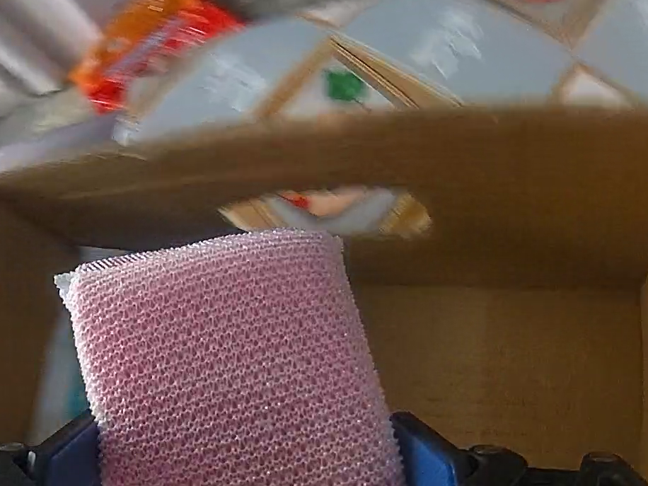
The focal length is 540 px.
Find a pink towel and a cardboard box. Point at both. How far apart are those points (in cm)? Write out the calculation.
Pink towel: pixel (247, 441), depth ≈ 12.0 cm
Cardboard box: pixel (600, 281), depth ≈ 19.8 cm
Offset in the image plane ≈ 16.2 cm
Depth offset = 19.8 − 12.0 = 7.8 cm
Distance = √(offset in the image plane² + depth offset²) = √(16.2² + 7.8²) = 18.0 cm
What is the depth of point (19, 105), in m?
1.359
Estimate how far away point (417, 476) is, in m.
0.114
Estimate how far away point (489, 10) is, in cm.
29.2
